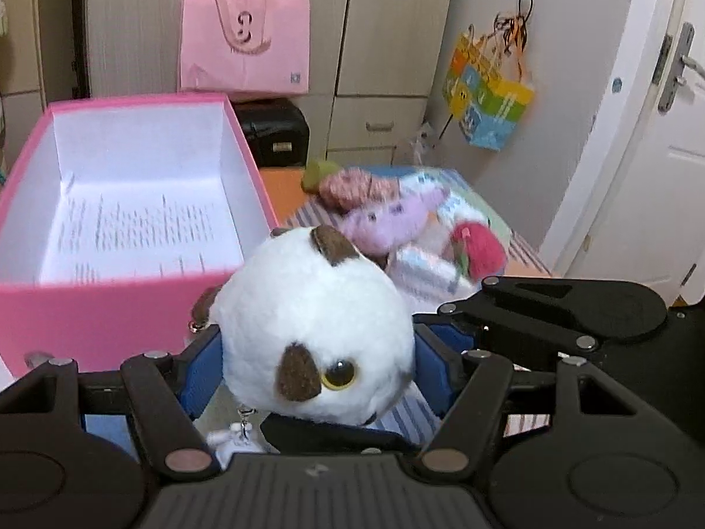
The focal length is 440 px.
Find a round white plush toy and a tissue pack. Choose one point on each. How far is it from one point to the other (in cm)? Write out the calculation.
Round white plush toy: at (315, 333), depth ≈ 12.8 cm
Tissue pack: at (426, 269), depth ≈ 39.3 cm
Gap in the image plane ≈ 10.3 cm
Depth gap = 39.3 − 12.8 = 26.5 cm
Total distance = √(gap in the image plane² + depth gap²) = √(10.3² + 26.5²) = 28.4 cm
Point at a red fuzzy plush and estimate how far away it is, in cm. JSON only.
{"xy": [479, 248], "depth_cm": 36.6}
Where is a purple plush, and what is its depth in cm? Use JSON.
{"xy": [385, 222], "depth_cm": 39.0}
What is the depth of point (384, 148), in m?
1.475
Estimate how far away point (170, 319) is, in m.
0.253
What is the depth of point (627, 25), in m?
0.646
